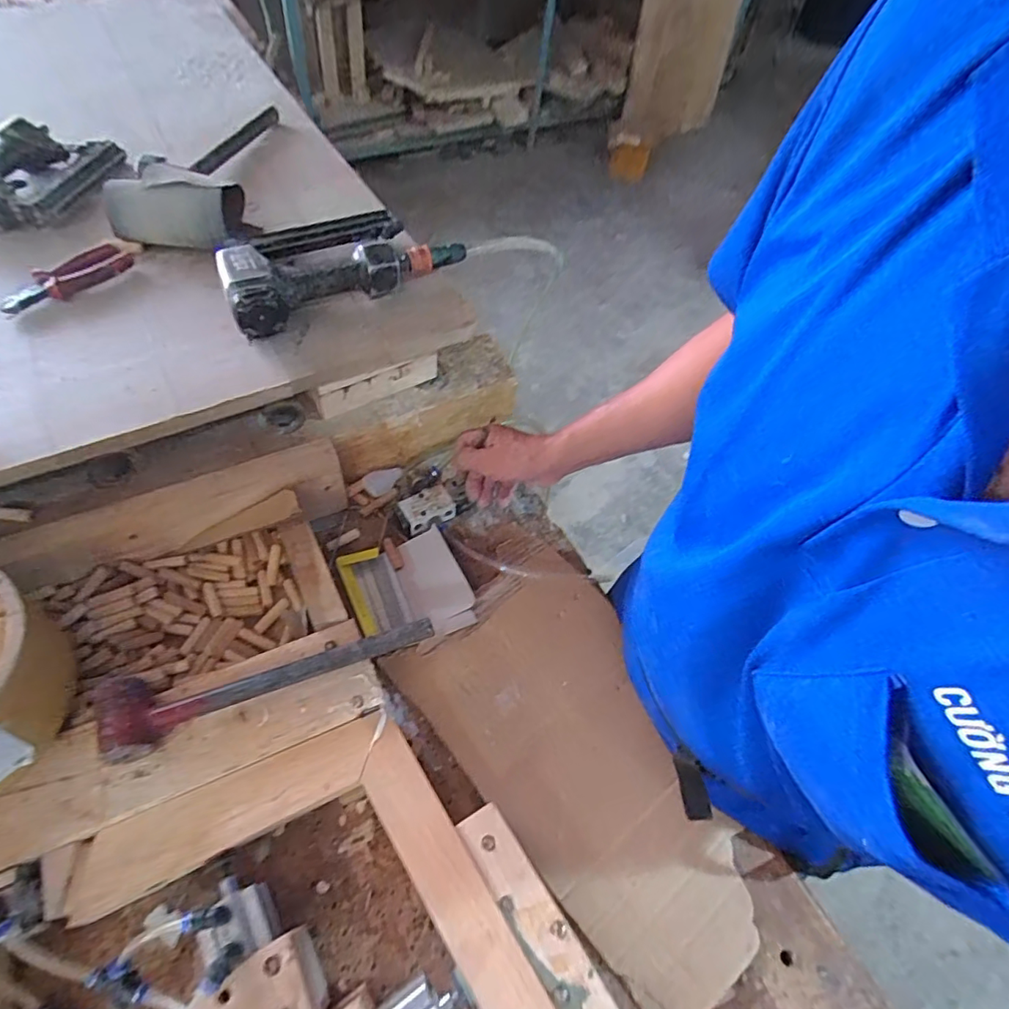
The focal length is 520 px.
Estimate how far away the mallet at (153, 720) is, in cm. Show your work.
Opposite edges: (92, 701), (432, 636)
Physical span ~ 33.3 cm
Apparent span = sqrt((432 - 92)**2 + (701 - 636)**2) = 346 px
Depth = focal length * physical span / apparent span = 520 * 33.3 / 346 = 50.0 cm
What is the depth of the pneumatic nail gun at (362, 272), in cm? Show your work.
Opposite edges: (216, 266), (467, 258)
Physical span ~ 30.1 cm
Apparent span = sqrt((467 - 216)**2 + (266 - 258)**2) = 251 px
Depth = focal length * physical span / apparent span = 520 * 30.1 / 251 = 62.4 cm
